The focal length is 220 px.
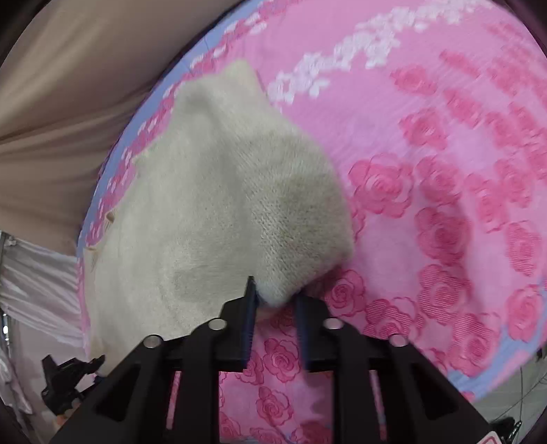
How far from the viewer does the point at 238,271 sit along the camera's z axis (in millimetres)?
136

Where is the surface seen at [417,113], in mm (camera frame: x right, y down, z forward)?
(95, -73, 107)

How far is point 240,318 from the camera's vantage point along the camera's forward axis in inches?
3.18

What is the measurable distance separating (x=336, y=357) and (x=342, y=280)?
0.197 feet

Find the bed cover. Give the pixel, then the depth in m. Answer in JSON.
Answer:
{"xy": [431, 169], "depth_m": 0.098}

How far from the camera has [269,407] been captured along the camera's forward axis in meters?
0.11

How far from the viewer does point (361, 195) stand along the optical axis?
11.9 cm

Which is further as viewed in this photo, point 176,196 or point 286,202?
point 176,196

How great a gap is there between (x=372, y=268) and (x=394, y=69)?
0.499 feet

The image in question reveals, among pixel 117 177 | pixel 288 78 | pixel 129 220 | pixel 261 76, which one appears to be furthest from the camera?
pixel 117 177

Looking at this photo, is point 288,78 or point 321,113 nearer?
point 321,113

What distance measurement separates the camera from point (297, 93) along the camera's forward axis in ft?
0.53

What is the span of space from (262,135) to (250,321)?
0.293ft

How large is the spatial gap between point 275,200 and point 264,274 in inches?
1.35

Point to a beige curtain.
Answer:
(66, 83)

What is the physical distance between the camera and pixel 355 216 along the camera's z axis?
0.390 ft

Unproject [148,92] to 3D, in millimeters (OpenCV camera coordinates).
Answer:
(-387, -407, 498)

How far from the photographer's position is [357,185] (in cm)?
12.2

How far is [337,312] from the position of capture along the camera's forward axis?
11.2 centimetres

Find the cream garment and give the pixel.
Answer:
(222,190)
